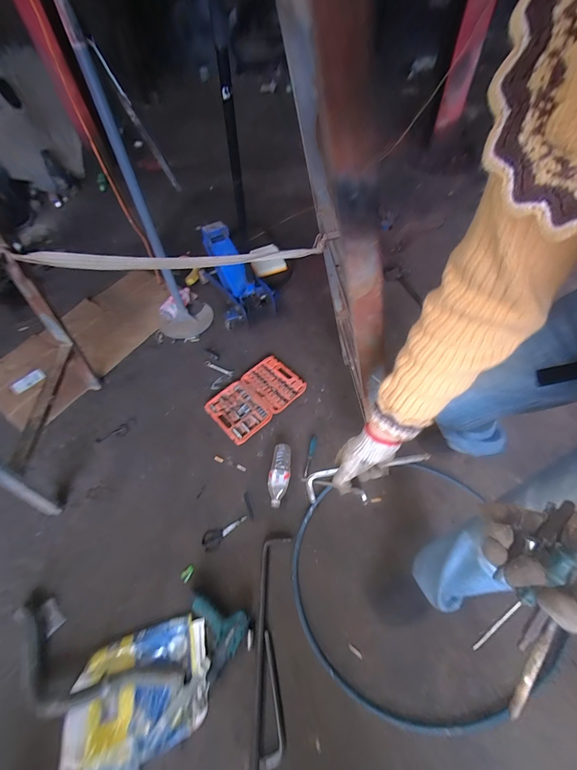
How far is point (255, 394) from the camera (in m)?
1.323
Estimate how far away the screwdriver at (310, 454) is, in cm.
119.2
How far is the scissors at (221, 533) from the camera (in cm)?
105.8
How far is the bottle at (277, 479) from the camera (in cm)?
113.7
